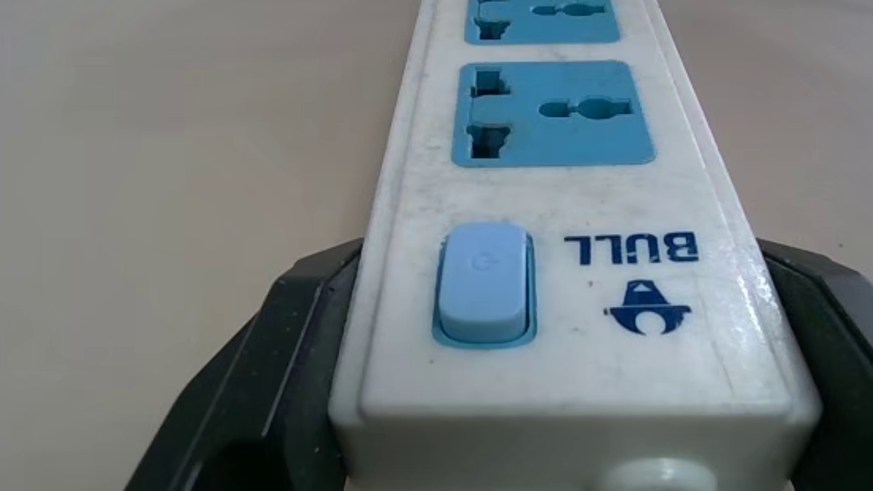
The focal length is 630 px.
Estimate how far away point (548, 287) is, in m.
0.081
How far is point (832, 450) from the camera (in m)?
0.068
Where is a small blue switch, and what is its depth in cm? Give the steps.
Position in the image: (484, 290)
Endpoints: (438, 285), (531, 285)
Apparent size = 531 - 438 = 93 px
Actual size ≈ 1.2 cm
Depth = focal length × actual size / apparent size = 630 × 1.2 / 93 = 8.1 cm
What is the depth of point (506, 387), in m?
0.070
